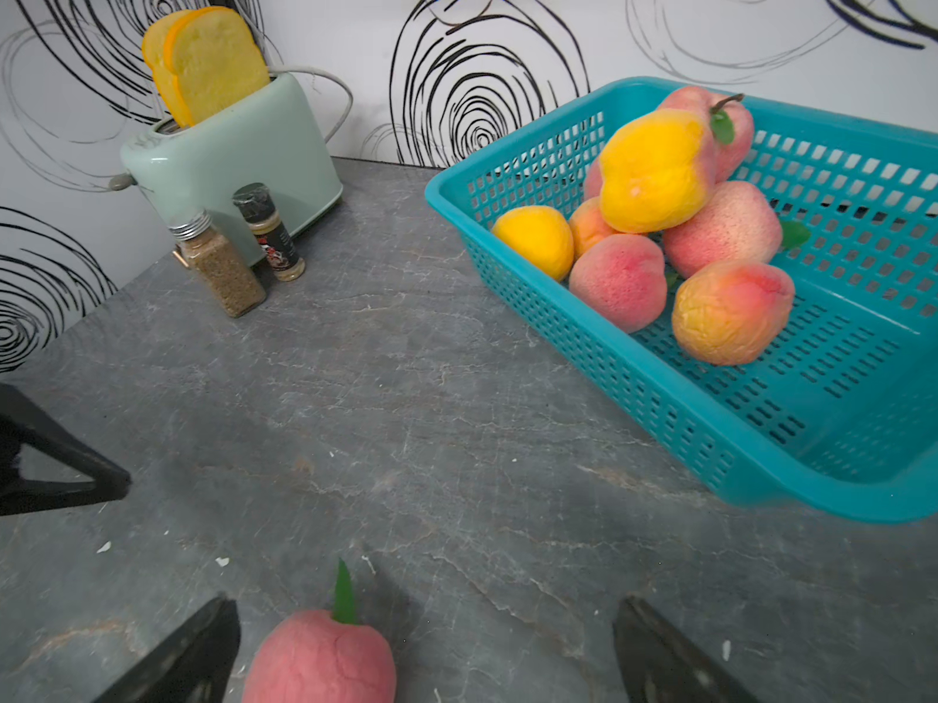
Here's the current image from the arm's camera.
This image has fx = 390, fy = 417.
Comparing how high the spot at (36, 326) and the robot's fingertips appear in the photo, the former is higher.
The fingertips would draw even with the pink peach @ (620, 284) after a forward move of 0.211 m.
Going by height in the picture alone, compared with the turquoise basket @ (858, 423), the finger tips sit lower.
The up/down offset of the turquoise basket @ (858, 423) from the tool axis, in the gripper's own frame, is 0.063 m down.
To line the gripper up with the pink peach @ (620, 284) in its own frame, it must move 0.001 m up.
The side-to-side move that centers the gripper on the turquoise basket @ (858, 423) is 0.274 m to the right.
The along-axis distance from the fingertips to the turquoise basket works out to 0.144 m.
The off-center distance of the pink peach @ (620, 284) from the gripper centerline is 0.138 m to the right.
